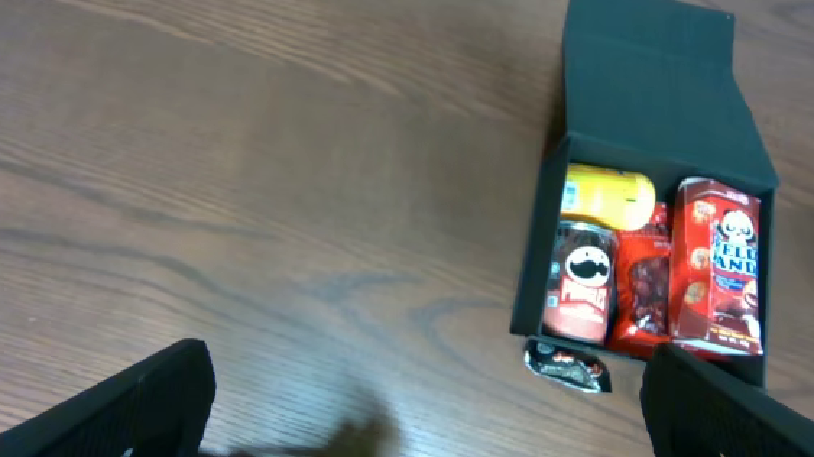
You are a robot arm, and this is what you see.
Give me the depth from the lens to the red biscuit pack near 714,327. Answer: approx. 38.2 centimetres
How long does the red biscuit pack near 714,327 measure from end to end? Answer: approx. 14.9 centimetres
